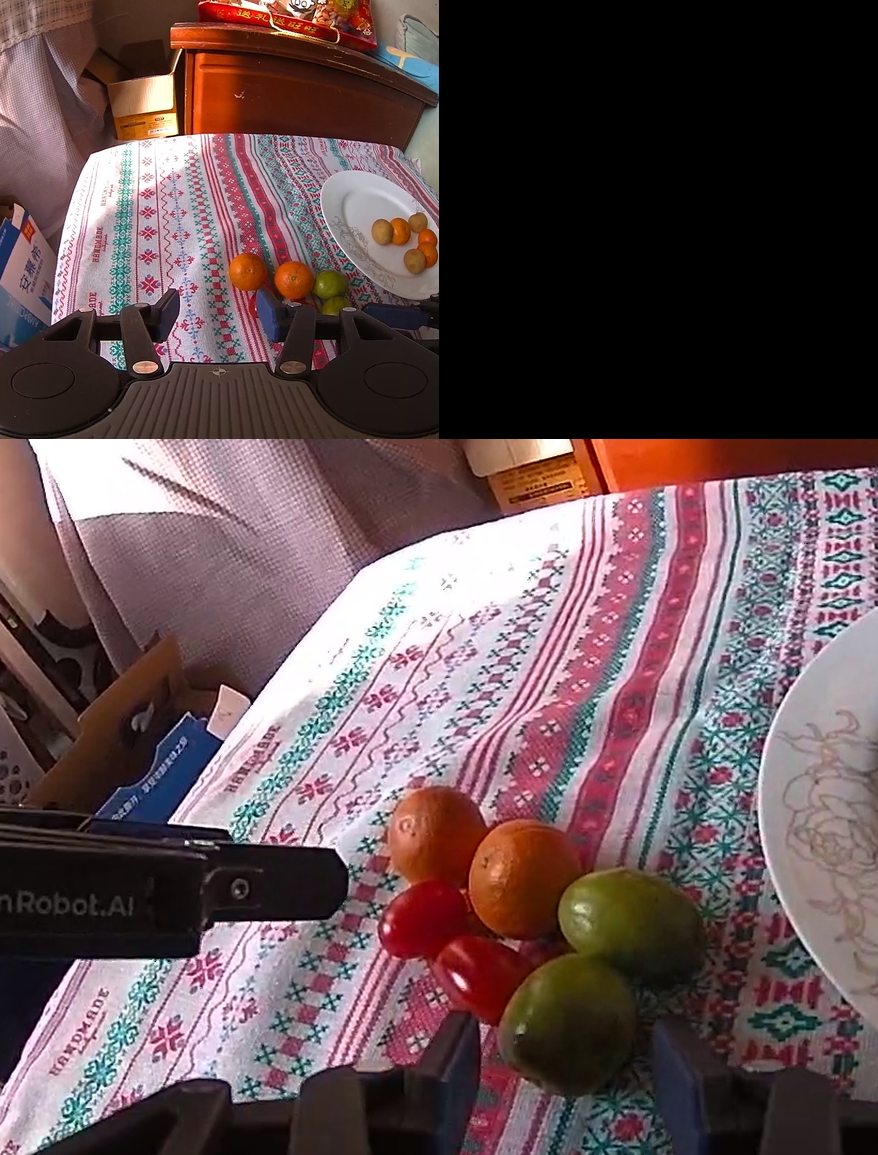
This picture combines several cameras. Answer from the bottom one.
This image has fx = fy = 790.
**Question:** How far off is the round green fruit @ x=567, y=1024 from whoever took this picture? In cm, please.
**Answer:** 16.1 cm, roughly.

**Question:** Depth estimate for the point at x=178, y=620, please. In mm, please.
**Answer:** Around 633 mm.

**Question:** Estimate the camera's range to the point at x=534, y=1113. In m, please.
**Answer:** The depth is 0.177 m.

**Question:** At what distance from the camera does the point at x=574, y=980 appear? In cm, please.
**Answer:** Approximately 16.5 cm.

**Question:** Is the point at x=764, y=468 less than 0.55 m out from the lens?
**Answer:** yep

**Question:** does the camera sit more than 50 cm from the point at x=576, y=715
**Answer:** nope

